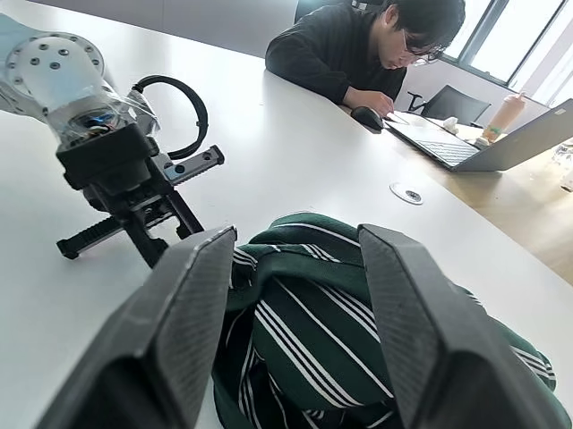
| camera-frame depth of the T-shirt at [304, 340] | 6 in. |
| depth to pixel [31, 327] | 6 in. |
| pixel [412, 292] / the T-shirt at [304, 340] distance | 4 in. |
